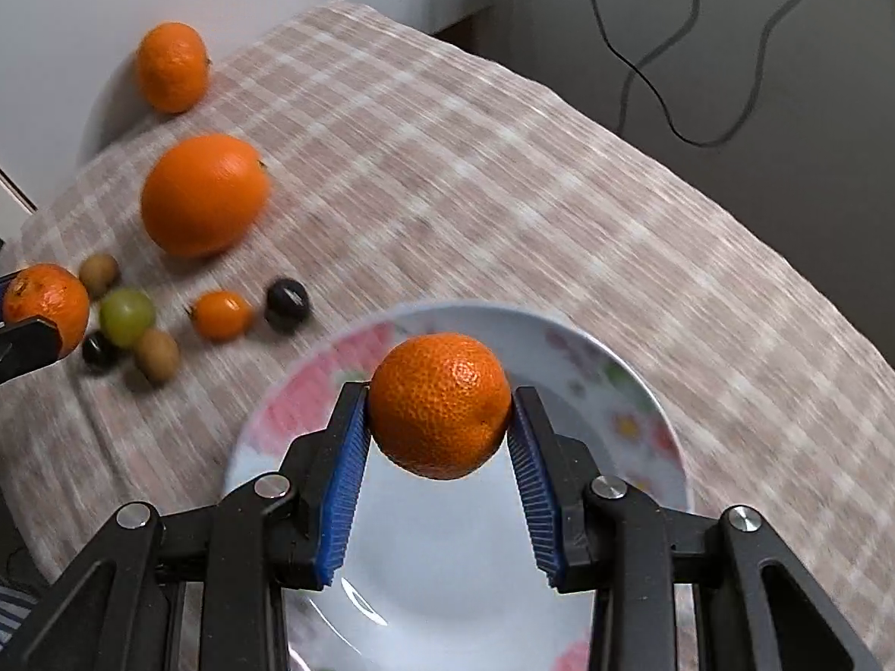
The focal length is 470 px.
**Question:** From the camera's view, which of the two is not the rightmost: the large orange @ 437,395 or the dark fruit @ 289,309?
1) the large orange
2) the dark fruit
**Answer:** 2

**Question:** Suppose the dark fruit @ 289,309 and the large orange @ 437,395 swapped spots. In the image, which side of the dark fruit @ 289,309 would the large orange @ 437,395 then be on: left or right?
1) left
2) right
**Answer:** 1

